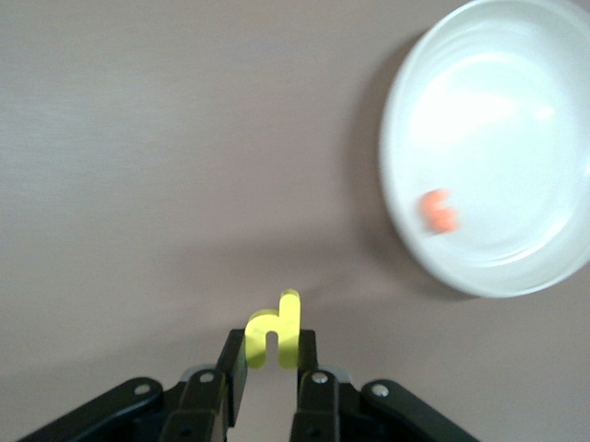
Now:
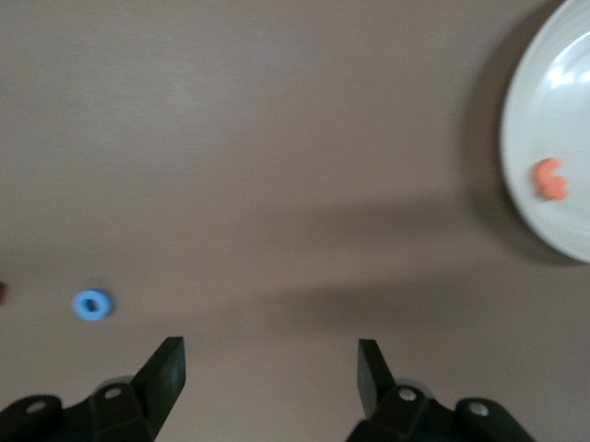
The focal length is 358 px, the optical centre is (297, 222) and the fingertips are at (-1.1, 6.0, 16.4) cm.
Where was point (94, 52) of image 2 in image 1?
out of view
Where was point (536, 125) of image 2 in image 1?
[418, 157]
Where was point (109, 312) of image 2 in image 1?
out of view
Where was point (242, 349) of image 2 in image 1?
out of view
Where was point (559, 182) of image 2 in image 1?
[449, 213]
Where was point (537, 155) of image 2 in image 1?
[424, 186]
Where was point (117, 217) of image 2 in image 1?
out of view
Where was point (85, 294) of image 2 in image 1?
out of view
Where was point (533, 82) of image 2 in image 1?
[409, 114]
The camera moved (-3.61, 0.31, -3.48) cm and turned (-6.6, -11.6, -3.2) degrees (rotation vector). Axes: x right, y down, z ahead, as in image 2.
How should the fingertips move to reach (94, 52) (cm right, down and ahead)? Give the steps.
Match in image 1: out of view, so can't triangulate
Depth ~ 24.4 cm
Right of the camera ~ -14.0 cm
Down from the camera ~ -11.7 cm
Offset = (right, down, depth) - fingertips = (-14.0, -11.7, 24.4) - (-1.1, 6.0, 16.4) = (-12.9, -17.7, 8.0) cm
Between the fingers? no
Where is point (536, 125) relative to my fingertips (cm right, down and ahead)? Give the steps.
Match in image 1: (418, 157)
Lens distortion: small, but the parallax is too slight for a reliable depth
Depth ~ 24.7 cm
Right of the camera ~ 16.7 cm
Down from the camera ~ -6.8 cm
Offset = (right, down, depth) - fingertips = (16.7, -6.8, 24.7) - (-1.1, 6.0, 16.4) = (17.8, -12.8, 8.3) cm
Between the fingers? no
